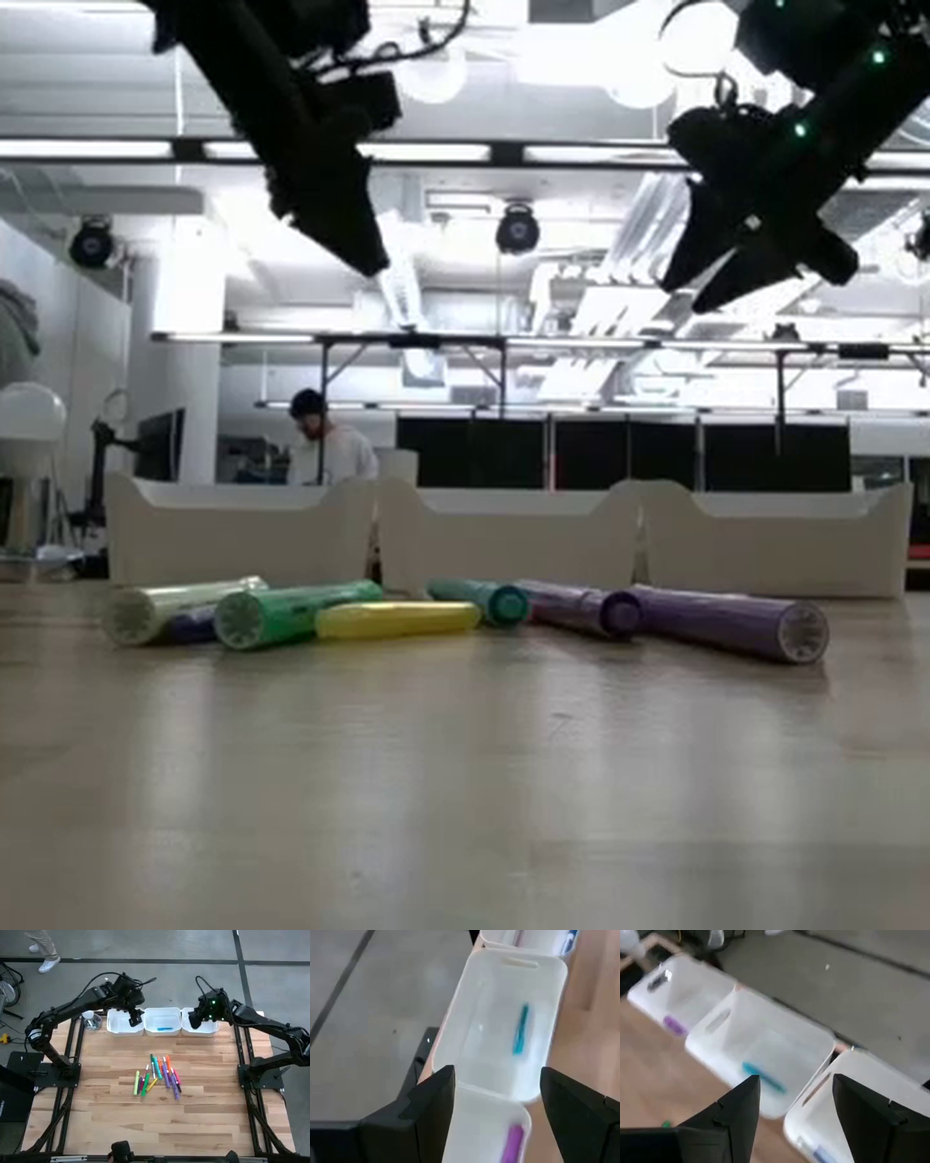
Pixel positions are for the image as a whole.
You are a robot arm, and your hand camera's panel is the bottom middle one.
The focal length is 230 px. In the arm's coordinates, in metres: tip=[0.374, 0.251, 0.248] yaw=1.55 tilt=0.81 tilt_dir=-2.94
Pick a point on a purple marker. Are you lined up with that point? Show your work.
Purple marker: pixel (511, 1142)
Where the gripper would land, going straight down: (523, 1117)
Error right in the image ≈ -0.020 m
Error up in the image ≈ -0.027 m
Image right, in the arm's axes = (cos(yaw), sin(yaw)) = (cos(1.55), sin(1.55)) = (0.021, 1.000)
Image up, in the arm's axes = (-sin(yaw), cos(yaw)) = (-1.000, 0.021)
Move = error right * image right + error up * image up = -0.020 * (0.021, 1.000) + (-0.027) * (-1.000, 0.021) = (0.027, -0.021) m
Target = tip + move = (0.374, 0.251) + (0.027, -0.021) = (0.401, 0.230) m
Distance to move = sqrt(0.027^2 + (-0.021)^2) = 0.034 m
Lined up (within 0.02 m)? 0.034 >= 0.02, so no
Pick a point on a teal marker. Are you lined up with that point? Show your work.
Teal marker: pixel (521, 1029)
Where the gripper would land, going straight down: (523, 1117)
Error right in the image ≈ 0.005 m
Error up in the image ≈ 0.130 m
Image right, in the arm's axes = (cos(yaw), sin(yaw)) = (cos(1.55), sin(1.55)) = (0.021, 1.000)
Image up, in the arm's axes = (-sin(yaw), cos(yaw)) = (-1.000, 0.021)
Move = error right * image right + error up * image up = 0.005 * (0.021, 1.000) + 0.130 * (-1.000, 0.021) = (-0.130, 0.008) m
Target = tip + move = (0.374, 0.251) + (-0.130, 0.008) = (0.244, 0.259) m
Distance to move = sqrt((-0.130)^2 + 0.008^2) = 0.130 m
Lined up (within 0.02 m)? 0.130 >= 0.02, so no
